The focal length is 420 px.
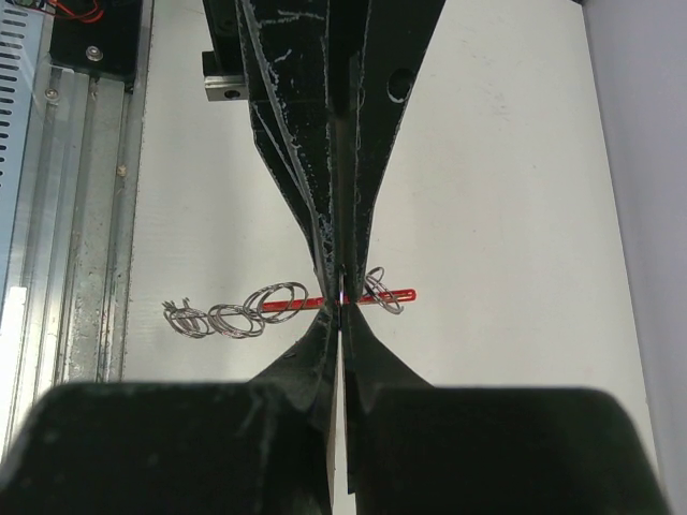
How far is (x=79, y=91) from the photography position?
386mm

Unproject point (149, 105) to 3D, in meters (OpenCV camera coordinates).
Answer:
(-0.192, -0.152, 0.408)

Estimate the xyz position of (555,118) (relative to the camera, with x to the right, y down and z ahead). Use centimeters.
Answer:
(33.7, -22.8, 66.4)

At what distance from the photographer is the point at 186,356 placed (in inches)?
14.80

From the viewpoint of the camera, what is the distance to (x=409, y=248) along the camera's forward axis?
49.8cm

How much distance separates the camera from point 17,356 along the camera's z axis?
0.328m

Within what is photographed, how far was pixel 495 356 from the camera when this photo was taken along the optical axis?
518mm

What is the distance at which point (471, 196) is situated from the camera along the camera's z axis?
55.5 cm

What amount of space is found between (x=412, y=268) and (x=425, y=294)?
1.34 inches

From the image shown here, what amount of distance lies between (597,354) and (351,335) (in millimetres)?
617

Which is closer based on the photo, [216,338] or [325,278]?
[325,278]

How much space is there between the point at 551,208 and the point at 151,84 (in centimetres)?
54.7

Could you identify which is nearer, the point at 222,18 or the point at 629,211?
the point at 222,18

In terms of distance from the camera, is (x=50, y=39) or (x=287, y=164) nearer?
(x=287, y=164)

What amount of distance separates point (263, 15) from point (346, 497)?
0.346 ft

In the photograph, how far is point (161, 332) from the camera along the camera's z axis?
1.220 feet

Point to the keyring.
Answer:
(281, 298)

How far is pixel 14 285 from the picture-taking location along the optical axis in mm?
336
